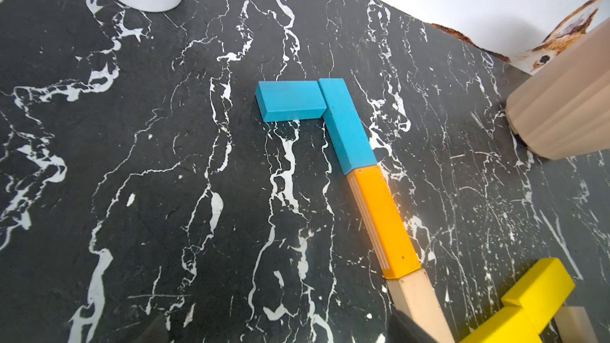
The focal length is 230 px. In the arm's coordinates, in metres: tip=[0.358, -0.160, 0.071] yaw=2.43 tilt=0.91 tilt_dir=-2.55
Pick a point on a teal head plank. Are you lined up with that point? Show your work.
Teal head plank: at (288, 100)
Spot straight below the gripper: (247, 313)
Gap right in the picture ≈ 0.024 m
Gap up in the picture ≈ 0.156 m
Picture right, in the arm's axes = (cos(yaw), sin(yaw)) = (cos(2.43), sin(2.43)) = (-0.757, 0.653)
Picture up, in the arm's axes = (-sin(yaw), cos(yaw)) = (-0.653, -0.757)
Move = gap right × picture right + gap up × picture up = 0.024 × (-0.757, 0.653) + 0.156 × (-0.653, -0.757) = (-0.120, -0.102) m
New position = tip + move = (0.358, -0.160) + (-0.120, -0.102) = (0.238, -0.262) m
Length of the move = √((-0.120)² + (-0.102)²) = 0.157 m
Lined up (within 0.02 m)? 0.157 ≥ 0.02, so no
